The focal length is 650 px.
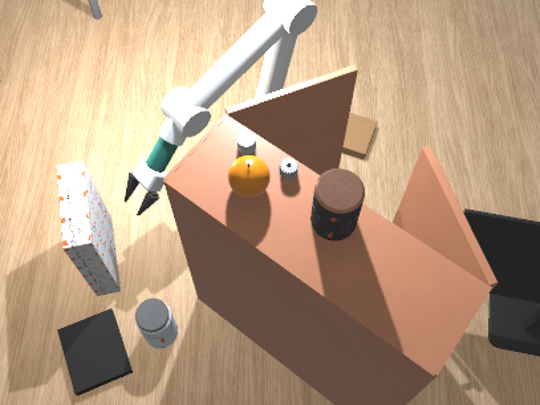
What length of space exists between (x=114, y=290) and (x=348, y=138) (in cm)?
74.6

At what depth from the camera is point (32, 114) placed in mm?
1879

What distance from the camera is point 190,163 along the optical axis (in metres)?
1.093

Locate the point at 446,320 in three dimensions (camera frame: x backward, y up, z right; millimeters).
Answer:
(-976, -174, 262)

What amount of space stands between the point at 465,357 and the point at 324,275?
28.80 inches

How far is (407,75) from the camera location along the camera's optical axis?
1948mm

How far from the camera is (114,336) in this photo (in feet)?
5.135

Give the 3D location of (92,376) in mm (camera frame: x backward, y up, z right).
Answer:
(-1524, -402, -413)

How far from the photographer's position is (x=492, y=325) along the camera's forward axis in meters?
1.599

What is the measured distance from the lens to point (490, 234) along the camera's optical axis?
124.6 centimetres

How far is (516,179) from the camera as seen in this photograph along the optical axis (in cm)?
178.9

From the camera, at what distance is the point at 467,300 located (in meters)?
0.990

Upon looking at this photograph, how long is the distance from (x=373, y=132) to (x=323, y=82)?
67.2cm

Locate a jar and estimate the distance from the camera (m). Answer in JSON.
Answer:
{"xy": [157, 323], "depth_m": 1.452}

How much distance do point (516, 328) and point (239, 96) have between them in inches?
38.50
